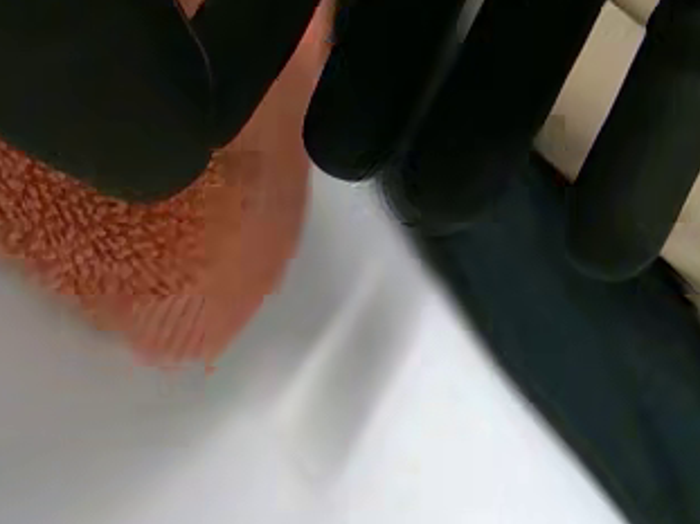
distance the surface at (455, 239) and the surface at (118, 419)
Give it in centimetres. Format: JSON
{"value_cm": 10.3}
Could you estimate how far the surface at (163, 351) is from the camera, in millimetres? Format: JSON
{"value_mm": 156}
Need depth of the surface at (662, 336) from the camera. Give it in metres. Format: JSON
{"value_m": 0.221}
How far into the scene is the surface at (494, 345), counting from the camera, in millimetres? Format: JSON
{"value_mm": 230}
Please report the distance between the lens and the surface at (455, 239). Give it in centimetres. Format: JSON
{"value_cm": 21.9}
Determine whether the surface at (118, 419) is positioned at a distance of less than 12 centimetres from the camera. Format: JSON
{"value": false}
